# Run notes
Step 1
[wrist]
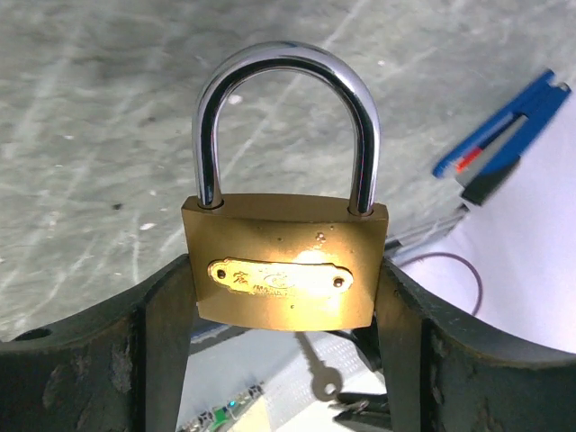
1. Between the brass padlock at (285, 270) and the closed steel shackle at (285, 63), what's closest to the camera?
closed steel shackle
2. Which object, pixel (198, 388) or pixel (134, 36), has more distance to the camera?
pixel (198, 388)
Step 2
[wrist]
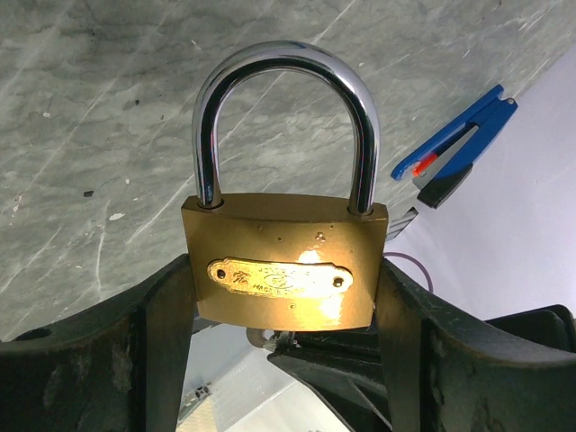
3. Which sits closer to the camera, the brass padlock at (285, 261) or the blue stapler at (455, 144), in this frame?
brass padlock
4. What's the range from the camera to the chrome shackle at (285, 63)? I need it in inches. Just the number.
3.9
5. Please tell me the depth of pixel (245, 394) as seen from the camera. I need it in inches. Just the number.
30.1
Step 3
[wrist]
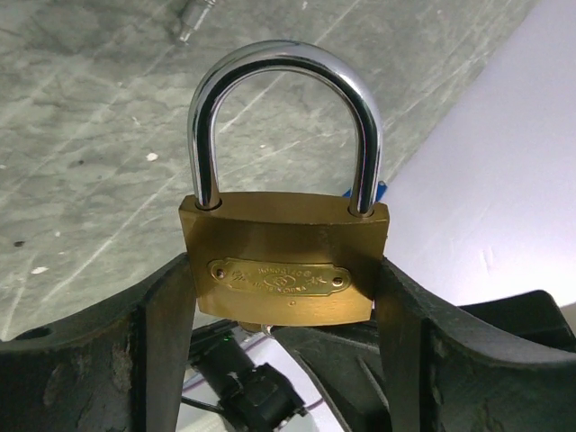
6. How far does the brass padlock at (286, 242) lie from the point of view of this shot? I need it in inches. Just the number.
4.9
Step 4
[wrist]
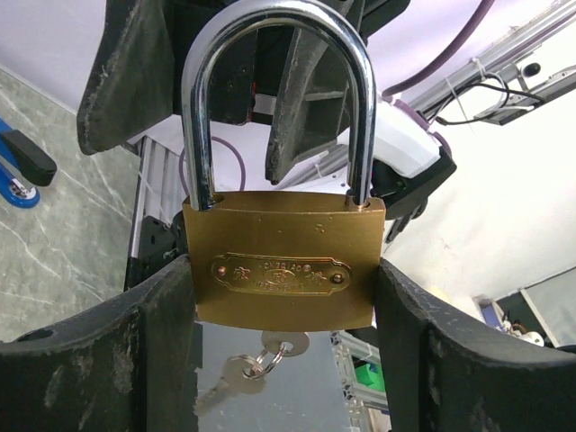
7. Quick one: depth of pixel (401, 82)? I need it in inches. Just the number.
27.6
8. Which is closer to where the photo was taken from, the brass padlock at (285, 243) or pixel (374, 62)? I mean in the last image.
brass padlock at (285, 243)
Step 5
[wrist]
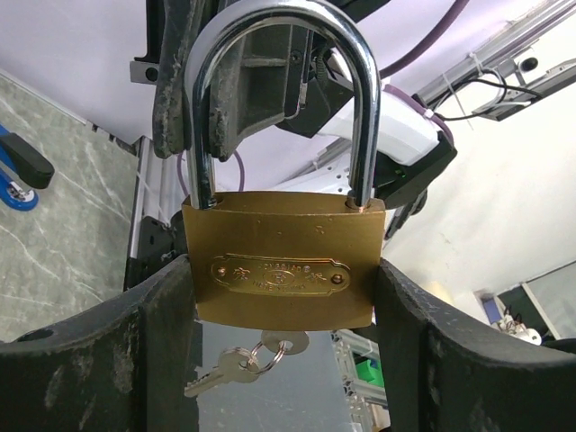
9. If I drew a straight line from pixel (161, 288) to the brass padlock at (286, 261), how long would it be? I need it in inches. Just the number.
1.5
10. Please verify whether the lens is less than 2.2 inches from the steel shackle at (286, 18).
No.
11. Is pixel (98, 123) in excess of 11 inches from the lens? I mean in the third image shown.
No.
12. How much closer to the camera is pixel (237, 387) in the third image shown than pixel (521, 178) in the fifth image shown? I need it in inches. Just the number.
34.2
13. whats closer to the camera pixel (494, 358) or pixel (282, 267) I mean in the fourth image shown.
pixel (494, 358)
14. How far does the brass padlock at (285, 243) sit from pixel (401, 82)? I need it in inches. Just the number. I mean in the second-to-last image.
26.1
